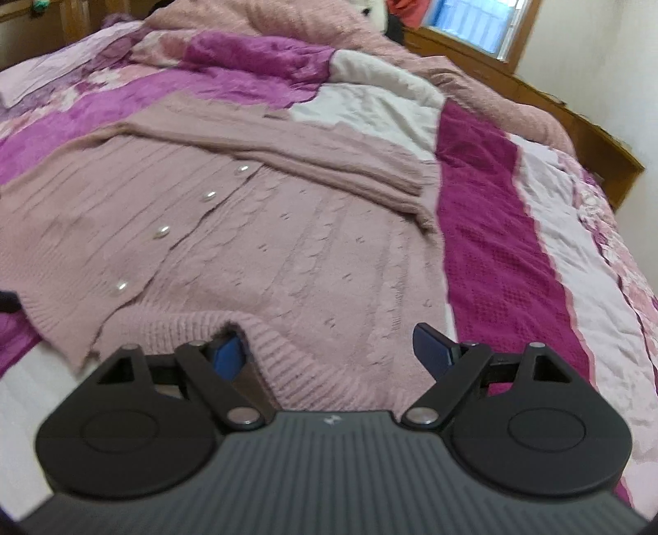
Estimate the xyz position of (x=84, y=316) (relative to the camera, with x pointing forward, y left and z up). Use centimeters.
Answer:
(15.5, 17.2, -4.3)

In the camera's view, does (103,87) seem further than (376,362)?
Yes

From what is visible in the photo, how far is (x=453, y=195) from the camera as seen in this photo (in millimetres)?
404

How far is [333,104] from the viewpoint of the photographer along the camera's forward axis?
57.4 cm

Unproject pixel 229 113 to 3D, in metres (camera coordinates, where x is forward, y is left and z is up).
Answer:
(0.410, 0.159, 0.213)

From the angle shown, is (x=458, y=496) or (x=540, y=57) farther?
(x=540, y=57)

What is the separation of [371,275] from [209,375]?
0.188 meters

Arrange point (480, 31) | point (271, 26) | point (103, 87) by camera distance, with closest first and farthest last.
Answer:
point (103, 87)
point (271, 26)
point (480, 31)

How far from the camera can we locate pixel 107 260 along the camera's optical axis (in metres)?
0.183

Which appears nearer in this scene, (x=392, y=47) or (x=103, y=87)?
(x=103, y=87)

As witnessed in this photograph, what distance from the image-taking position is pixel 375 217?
31.1cm

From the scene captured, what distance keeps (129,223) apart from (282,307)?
153 mm

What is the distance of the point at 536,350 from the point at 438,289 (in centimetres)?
17.9

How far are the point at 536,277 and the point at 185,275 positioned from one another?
36.2 centimetres

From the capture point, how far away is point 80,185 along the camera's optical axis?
22.7 centimetres

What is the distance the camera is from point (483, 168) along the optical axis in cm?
51.7

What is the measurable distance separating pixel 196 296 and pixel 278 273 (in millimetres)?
63

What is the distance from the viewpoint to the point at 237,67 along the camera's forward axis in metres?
0.610

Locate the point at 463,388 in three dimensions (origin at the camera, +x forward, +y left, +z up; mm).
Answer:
(65, -32, -33)

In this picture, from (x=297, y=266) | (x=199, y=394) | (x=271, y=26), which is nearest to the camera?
(x=199, y=394)

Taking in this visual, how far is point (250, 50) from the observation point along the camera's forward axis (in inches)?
22.85

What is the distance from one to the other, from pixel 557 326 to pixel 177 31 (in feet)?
3.342

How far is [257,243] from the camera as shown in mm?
239
